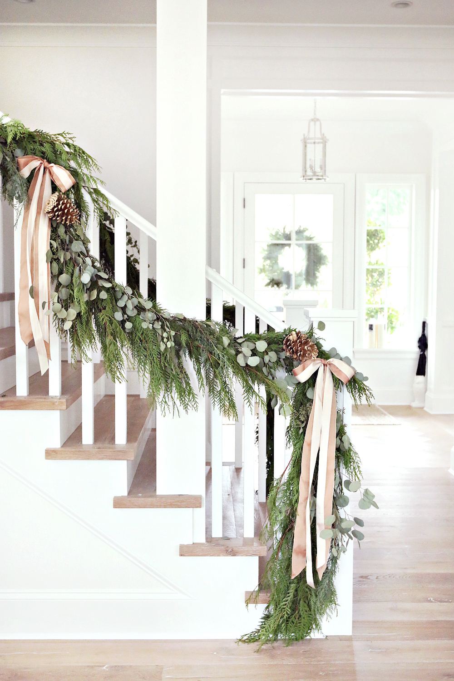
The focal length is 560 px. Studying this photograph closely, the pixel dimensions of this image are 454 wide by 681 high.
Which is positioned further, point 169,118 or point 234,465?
point 234,465

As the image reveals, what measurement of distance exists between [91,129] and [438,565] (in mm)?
2954

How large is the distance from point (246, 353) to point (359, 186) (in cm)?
444

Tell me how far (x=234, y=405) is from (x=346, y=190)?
444cm

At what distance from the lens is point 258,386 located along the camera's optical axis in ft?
6.18

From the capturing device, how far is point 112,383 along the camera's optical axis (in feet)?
9.49

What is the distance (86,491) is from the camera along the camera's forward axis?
1.93 metres

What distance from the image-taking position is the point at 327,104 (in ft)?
17.2

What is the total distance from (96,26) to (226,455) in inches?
114

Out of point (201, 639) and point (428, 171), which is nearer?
point (201, 639)

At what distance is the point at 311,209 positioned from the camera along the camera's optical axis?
5773 mm

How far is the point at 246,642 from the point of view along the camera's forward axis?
1.91m

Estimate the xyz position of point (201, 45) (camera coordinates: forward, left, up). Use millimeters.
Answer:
(1827, 82, 963)

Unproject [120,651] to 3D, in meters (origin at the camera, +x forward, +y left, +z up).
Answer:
(1.87, 0.35, -1.04)

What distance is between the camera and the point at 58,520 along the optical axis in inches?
76.0

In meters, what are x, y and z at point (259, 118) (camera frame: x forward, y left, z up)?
(5.62, -0.33, 2.22)

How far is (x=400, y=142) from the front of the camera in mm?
5750

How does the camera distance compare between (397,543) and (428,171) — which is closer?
(397,543)

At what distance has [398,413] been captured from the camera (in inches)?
218

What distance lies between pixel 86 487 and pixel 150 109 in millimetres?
2322

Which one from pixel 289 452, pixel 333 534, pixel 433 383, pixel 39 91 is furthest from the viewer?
pixel 433 383

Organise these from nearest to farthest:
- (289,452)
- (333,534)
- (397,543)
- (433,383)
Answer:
(333,534), (289,452), (397,543), (433,383)

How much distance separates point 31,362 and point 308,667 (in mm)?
1673
